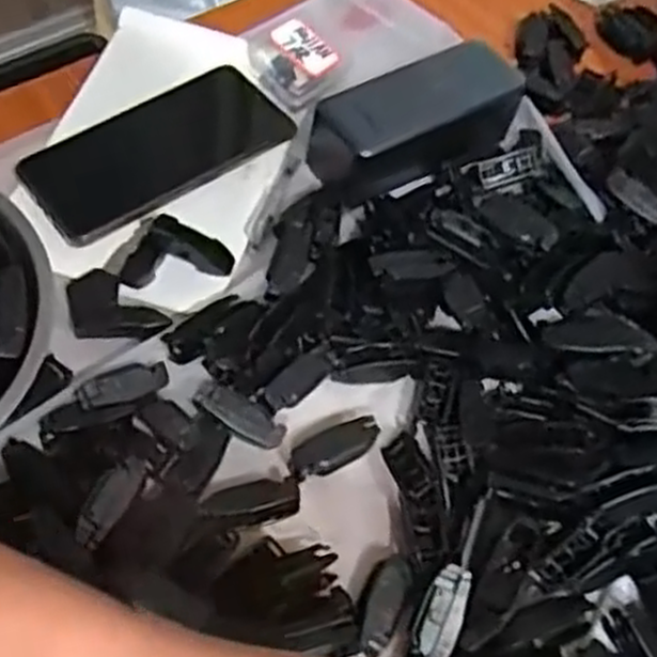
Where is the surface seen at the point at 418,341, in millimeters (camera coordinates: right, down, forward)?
(46, 7, 471)

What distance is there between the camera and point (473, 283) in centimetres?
47.4

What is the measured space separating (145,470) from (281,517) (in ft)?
0.23

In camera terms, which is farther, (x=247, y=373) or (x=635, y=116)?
(x=635, y=116)

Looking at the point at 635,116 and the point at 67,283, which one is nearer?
the point at 67,283

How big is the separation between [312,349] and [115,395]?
107 mm

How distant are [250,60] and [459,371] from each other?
0.25m

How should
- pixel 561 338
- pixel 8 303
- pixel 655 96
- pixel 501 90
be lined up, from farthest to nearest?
pixel 655 96
pixel 501 90
pixel 561 338
pixel 8 303

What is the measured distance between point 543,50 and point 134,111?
285 mm

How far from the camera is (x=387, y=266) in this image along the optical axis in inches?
18.26

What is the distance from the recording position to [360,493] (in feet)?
1.41

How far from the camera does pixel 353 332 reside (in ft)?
1.50

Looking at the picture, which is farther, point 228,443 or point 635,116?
point 635,116

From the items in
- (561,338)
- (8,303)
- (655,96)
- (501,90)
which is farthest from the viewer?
(655,96)

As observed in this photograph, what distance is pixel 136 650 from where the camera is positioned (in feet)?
0.73

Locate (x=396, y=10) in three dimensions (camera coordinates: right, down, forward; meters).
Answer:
(0.045, -0.222, 0.614)

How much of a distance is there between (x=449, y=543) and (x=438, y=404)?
0.08 meters

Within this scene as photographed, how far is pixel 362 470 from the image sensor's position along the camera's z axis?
43.6 cm

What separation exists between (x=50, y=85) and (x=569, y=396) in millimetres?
386

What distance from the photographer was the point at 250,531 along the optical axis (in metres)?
0.41

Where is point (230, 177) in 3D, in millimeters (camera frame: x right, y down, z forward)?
(-62, -93, 526)

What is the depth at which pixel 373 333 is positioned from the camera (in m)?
0.46

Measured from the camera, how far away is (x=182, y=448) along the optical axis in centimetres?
39.9
